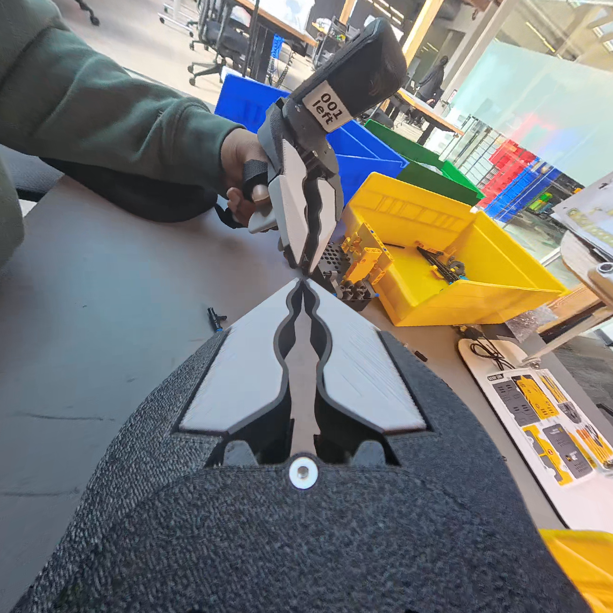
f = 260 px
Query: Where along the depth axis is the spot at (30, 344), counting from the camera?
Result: 6.7 inches
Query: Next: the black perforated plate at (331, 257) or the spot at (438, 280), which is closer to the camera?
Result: the black perforated plate at (331, 257)
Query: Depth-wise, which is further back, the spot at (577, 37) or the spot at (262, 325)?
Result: the spot at (577, 37)
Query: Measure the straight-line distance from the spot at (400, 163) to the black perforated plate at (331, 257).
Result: 11.4 inches
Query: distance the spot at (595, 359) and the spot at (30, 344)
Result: 140.2 inches
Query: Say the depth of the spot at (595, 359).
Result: 91.6 inches
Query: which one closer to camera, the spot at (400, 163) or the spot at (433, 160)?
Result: the spot at (400, 163)
